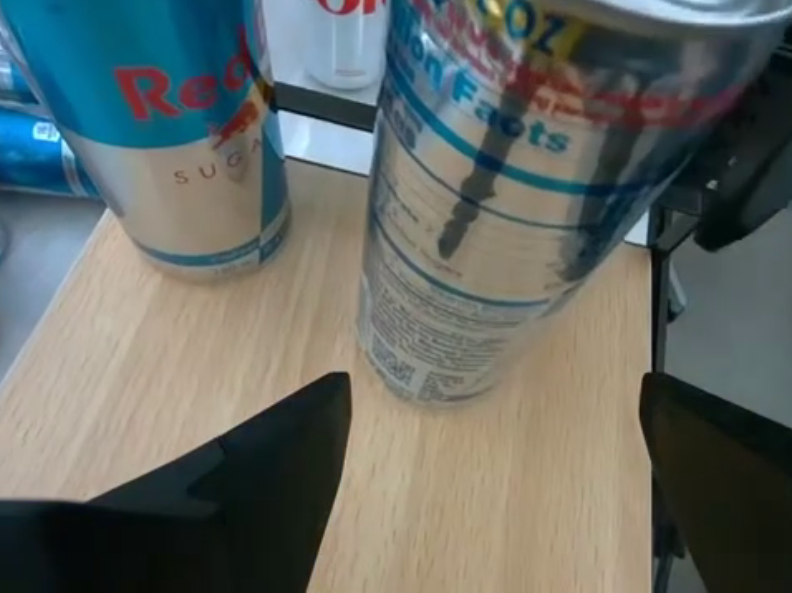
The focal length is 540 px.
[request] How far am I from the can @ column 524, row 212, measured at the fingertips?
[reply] 4.3 cm
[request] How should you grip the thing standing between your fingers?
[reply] Gently, so it doesn't dent
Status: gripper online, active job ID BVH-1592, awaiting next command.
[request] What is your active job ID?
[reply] BVH-1592
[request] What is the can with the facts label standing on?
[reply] It is standing on a light wooden surface.
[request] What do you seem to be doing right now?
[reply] Reaching to grasp a can
